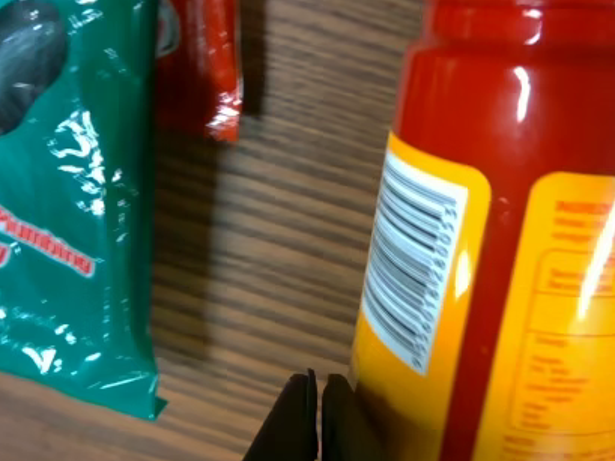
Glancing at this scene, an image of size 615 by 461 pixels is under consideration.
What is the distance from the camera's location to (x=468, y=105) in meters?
0.062

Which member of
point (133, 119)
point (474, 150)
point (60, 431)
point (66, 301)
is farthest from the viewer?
point (60, 431)

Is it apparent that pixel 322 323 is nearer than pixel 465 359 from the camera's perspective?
No

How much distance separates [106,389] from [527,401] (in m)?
0.113

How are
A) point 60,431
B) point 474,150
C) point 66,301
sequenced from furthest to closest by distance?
point 60,431, point 66,301, point 474,150

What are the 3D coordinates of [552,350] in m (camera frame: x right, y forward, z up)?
(0.033, 0.065, -0.016)

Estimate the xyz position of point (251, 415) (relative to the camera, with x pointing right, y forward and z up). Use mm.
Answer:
(-19, 166, -62)

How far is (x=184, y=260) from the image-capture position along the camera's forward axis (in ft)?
0.448

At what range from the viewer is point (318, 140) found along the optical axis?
0.358ft

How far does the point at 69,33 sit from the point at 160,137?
35mm

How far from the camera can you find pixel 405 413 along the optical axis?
0.077 metres

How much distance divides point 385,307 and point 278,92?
0.053 meters

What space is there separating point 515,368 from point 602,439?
1.7 centimetres

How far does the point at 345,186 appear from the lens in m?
0.114

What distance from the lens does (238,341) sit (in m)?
0.149

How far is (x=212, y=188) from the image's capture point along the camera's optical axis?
122 millimetres

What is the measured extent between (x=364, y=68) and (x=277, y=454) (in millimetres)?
73

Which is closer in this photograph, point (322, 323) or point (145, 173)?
point (145, 173)

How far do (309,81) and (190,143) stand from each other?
0.034 m

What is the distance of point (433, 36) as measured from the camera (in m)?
0.069

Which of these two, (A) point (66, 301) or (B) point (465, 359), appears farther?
(A) point (66, 301)

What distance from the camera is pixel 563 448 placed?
69 millimetres

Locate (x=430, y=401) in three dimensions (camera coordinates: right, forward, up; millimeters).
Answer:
(19, 74, -26)
